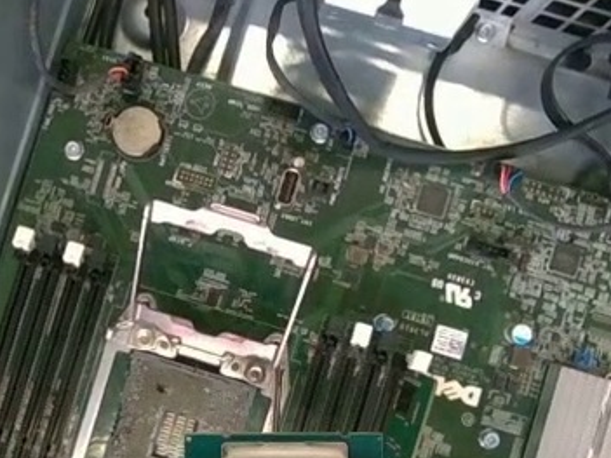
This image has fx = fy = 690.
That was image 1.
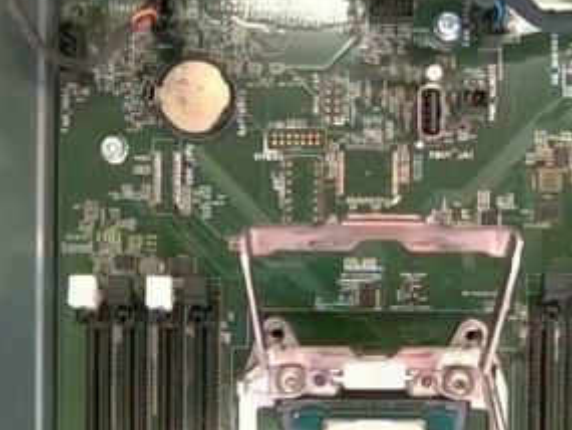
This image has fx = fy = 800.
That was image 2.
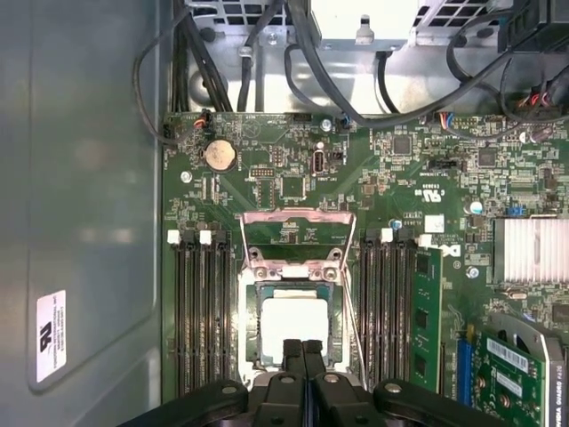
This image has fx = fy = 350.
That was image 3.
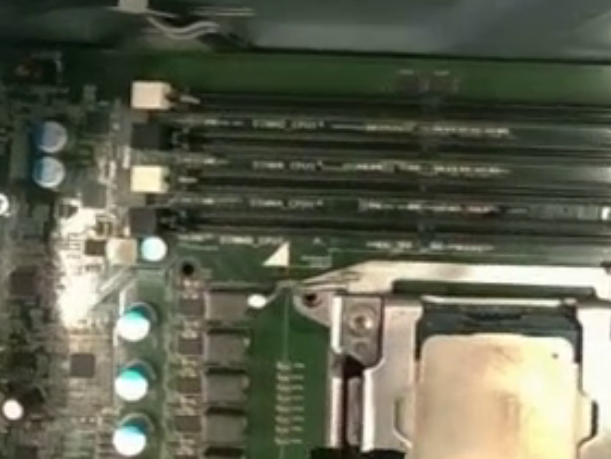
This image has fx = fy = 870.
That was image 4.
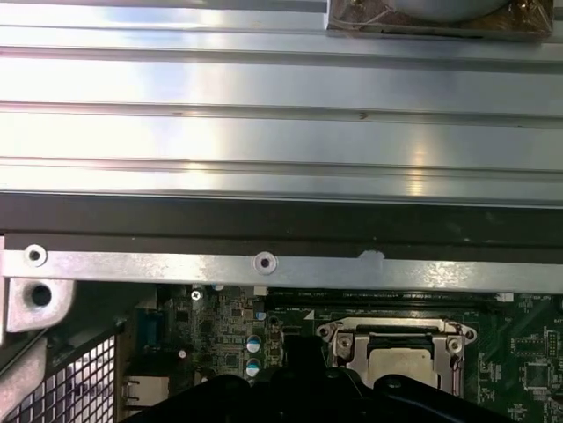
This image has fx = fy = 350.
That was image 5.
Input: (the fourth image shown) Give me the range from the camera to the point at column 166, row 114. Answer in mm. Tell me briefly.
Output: 214 mm.
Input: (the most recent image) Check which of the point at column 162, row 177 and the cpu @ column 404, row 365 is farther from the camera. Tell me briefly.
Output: That would be the point at column 162, row 177.
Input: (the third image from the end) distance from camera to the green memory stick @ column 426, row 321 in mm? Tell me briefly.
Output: About 216 mm.
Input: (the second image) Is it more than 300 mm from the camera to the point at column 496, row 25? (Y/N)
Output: N
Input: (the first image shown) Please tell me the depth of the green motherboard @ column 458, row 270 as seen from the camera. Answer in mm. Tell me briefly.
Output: 285 mm.
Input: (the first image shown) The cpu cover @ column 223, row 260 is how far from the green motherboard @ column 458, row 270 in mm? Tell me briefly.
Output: My estimate is 95 mm.
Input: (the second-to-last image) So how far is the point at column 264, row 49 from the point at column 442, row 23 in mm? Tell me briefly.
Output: 50 mm or so.
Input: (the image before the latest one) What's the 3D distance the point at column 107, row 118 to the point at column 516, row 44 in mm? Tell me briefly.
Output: Estimated: 105 mm.
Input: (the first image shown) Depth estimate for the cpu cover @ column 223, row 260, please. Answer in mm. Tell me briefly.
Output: Maybe 278 mm.
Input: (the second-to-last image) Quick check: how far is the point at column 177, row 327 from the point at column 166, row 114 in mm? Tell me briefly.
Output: It comes to 55 mm.
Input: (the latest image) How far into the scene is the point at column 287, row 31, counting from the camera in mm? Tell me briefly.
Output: About 253 mm.
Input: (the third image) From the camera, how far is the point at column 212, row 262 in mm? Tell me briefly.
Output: Looks like 235 mm.
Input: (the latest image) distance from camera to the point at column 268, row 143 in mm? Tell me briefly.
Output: About 254 mm from the camera.
